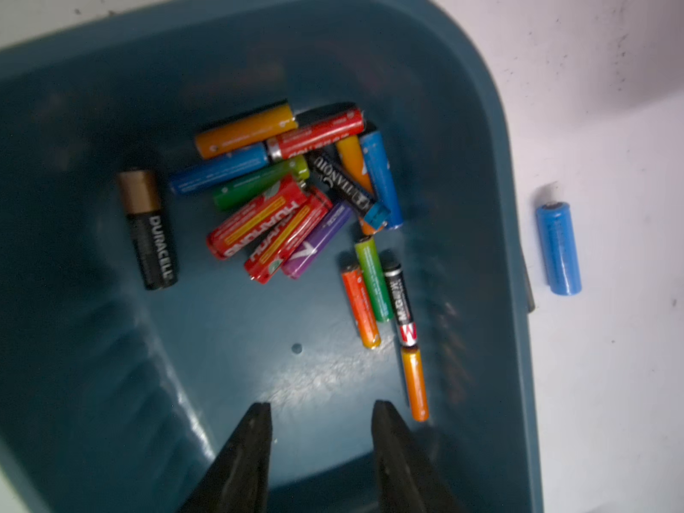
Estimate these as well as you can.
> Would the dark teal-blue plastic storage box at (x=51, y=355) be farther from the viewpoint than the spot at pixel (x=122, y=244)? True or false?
false
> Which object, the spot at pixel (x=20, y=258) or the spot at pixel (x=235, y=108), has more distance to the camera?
the spot at pixel (x=235, y=108)
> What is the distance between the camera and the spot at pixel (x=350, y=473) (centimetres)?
18.1 centimeters
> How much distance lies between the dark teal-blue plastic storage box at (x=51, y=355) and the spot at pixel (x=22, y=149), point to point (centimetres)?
6.2 centimeters
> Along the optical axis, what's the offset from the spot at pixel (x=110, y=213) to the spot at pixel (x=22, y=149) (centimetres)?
-4.2 centimeters
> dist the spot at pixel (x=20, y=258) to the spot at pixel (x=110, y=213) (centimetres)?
4.0 centimeters
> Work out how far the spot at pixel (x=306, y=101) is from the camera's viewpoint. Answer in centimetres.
12.6 centimeters
